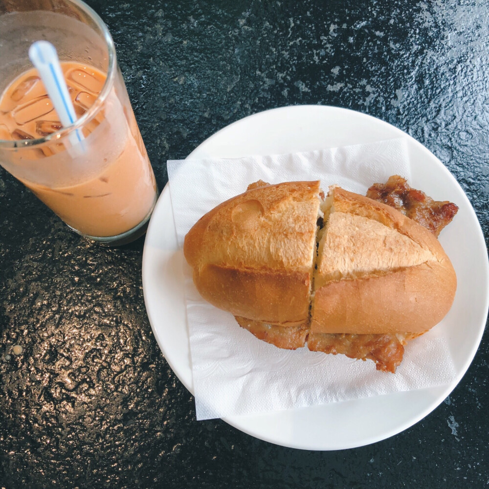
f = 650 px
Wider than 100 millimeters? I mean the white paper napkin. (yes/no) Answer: yes
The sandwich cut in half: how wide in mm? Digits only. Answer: 92
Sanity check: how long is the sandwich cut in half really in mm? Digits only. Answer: 156
